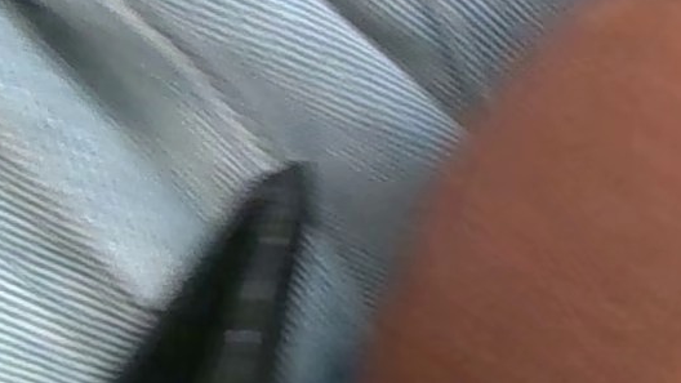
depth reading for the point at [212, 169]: 13.6 cm
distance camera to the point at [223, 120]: 13.2 cm
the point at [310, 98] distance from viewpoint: 13.0 cm
